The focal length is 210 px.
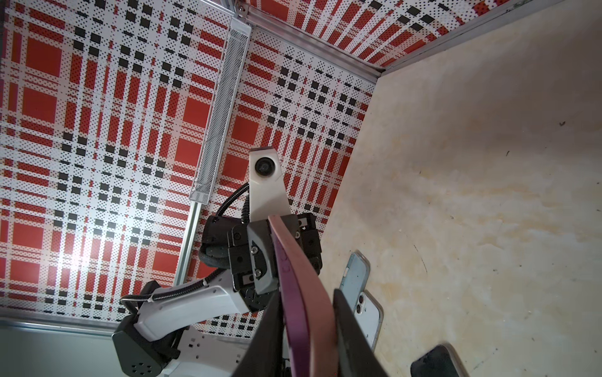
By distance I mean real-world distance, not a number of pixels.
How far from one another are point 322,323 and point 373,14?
0.558m

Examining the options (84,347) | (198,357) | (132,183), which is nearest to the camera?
(198,357)

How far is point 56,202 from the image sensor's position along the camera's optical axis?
2.012ft

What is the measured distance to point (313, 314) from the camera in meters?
0.077

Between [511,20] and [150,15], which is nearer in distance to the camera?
[511,20]

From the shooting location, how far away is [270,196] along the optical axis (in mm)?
235

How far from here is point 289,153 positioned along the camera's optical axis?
27.58 inches

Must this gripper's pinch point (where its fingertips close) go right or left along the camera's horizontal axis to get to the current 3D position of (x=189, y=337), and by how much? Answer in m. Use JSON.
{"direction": "left", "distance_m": 0.226}

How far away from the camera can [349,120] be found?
2.336 feet

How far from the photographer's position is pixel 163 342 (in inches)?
14.45

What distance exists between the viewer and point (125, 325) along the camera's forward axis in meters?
0.328

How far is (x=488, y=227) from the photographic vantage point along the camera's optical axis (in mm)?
244

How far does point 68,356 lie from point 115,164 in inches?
26.20

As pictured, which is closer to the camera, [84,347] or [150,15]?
[150,15]

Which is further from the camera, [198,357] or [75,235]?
[75,235]

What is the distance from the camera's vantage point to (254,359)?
6.1 centimetres

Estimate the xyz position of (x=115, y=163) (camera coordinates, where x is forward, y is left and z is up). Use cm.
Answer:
(61.8, 55.5, 5.7)

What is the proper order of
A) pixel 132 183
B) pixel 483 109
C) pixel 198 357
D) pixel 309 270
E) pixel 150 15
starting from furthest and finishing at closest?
pixel 132 183 → pixel 150 15 → pixel 198 357 → pixel 483 109 → pixel 309 270

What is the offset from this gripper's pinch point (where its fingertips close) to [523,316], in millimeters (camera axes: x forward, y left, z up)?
(103, -206, -66)

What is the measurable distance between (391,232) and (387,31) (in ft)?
1.415

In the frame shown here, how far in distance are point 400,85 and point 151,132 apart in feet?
2.263

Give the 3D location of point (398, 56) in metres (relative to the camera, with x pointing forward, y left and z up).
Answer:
(0.574, -0.254, 0.326)

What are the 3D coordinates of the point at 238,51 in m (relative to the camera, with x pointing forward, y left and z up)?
(0.572, 0.181, 0.336)

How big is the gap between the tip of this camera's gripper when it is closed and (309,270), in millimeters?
14

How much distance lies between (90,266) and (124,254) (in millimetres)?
106

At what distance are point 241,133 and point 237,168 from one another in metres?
0.106

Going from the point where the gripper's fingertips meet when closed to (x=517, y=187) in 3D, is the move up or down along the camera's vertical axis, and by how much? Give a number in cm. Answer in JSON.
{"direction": "up", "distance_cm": 4.8}
